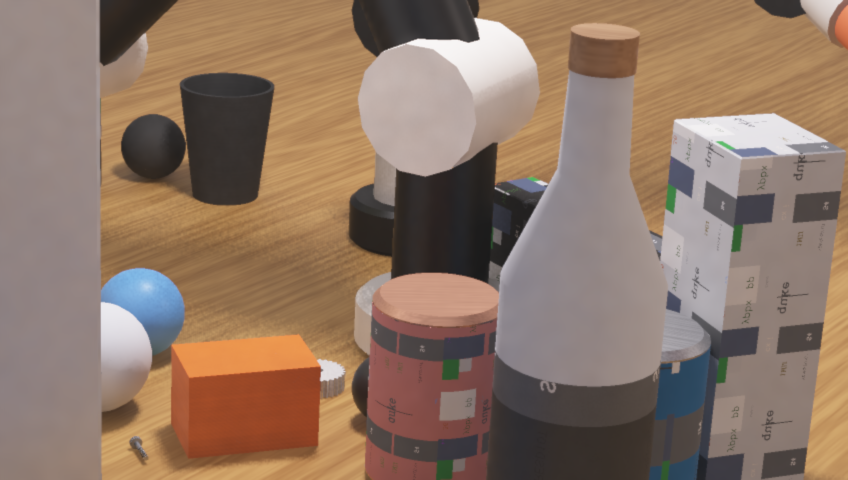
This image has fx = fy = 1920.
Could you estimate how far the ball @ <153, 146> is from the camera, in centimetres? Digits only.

154.3

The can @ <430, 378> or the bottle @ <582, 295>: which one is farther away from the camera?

can

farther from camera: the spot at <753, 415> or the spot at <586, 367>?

spot at <753, 415>

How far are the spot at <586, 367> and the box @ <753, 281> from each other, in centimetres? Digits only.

20.3

